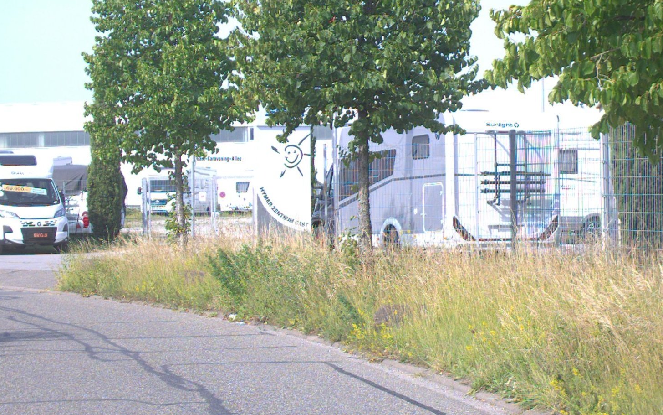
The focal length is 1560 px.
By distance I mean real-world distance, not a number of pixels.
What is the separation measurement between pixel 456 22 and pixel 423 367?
5982mm

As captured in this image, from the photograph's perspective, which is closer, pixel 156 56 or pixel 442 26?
pixel 442 26

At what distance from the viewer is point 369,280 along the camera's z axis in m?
14.9

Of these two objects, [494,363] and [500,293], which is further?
[500,293]

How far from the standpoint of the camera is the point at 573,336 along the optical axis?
10.6m

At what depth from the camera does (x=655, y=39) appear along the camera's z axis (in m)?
9.99

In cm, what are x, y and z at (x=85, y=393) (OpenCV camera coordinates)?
(-175, 132, 1116)

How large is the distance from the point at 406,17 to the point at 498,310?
216 inches

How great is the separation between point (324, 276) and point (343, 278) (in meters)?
0.24

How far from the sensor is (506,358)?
38.0 feet

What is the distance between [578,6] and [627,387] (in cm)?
249

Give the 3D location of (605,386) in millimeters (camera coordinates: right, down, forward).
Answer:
(1675, 1089, 9527)

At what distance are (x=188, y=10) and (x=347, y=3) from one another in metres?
7.35

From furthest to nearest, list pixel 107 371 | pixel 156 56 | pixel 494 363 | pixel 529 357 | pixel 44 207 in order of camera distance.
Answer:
1. pixel 44 207
2. pixel 156 56
3. pixel 107 371
4. pixel 494 363
5. pixel 529 357

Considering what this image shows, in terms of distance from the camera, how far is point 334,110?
17.2 metres

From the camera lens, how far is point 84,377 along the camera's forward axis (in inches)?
477

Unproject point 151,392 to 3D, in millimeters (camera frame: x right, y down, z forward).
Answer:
(-1295, 1320, 11256)

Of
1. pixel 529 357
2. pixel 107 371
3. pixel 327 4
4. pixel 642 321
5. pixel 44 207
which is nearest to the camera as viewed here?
pixel 642 321

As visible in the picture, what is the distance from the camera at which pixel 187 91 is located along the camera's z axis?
925 inches

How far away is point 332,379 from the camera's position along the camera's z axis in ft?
39.6

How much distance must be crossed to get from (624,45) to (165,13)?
1499 cm

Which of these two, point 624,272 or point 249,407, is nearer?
point 249,407

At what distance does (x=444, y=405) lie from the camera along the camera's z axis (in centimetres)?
1063
